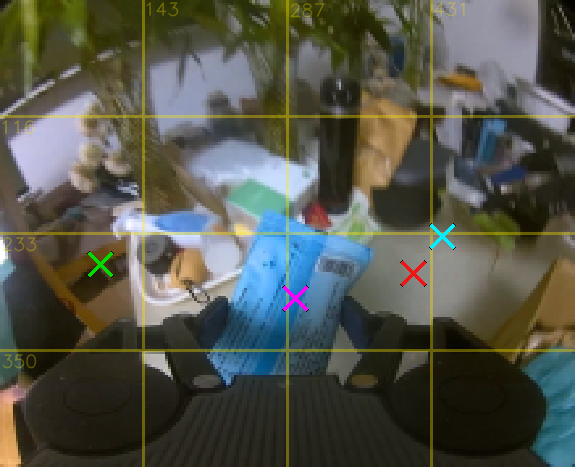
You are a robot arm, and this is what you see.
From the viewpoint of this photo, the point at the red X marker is 37.8cm away.
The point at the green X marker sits 61.9cm from the camera.
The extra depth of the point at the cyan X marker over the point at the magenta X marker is 30.0cm.
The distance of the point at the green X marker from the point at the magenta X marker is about 72.2cm.
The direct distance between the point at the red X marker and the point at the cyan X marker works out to 11.5cm.
